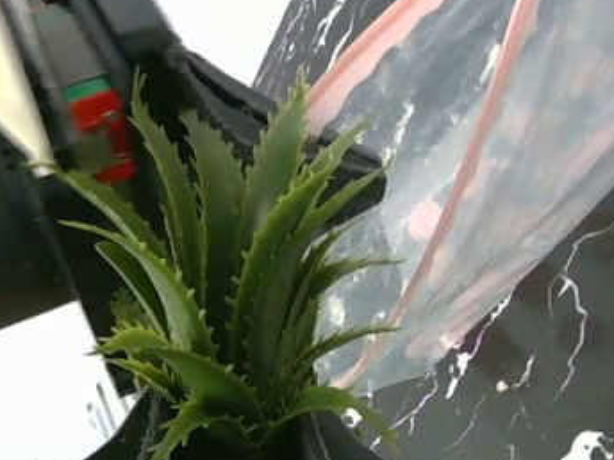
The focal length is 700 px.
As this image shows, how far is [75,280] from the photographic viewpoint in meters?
0.14

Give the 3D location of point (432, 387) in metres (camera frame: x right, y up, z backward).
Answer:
(0.070, -0.089, -0.393)

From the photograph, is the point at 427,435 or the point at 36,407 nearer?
the point at 427,435

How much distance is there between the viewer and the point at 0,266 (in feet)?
0.47

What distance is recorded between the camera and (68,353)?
810mm

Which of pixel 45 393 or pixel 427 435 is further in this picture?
pixel 45 393

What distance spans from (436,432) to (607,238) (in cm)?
13.2

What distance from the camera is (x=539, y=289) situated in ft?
1.19

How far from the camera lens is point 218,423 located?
11.5 centimetres

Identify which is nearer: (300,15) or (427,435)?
(427,435)

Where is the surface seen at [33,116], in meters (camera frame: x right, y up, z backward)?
(-0.044, 0.018, -0.112)

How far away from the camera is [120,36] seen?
0.12 m

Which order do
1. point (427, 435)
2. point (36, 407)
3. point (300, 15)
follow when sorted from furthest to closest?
point (36, 407)
point (300, 15)
point (427, 435)

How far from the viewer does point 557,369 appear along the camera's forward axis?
0.34 m

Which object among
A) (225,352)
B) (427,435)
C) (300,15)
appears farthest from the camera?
(300,15)

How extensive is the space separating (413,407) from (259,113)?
26.2 cm

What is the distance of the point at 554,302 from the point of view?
0.35 m

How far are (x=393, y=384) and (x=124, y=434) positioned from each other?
1.073 ft

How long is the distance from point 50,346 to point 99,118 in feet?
2.46

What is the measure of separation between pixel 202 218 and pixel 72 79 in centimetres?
3.2

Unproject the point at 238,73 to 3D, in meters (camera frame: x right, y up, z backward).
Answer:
(-0.078, 0.171, -0.793)

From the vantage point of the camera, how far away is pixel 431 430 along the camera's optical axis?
38.2cm

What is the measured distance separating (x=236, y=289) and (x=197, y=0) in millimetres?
692
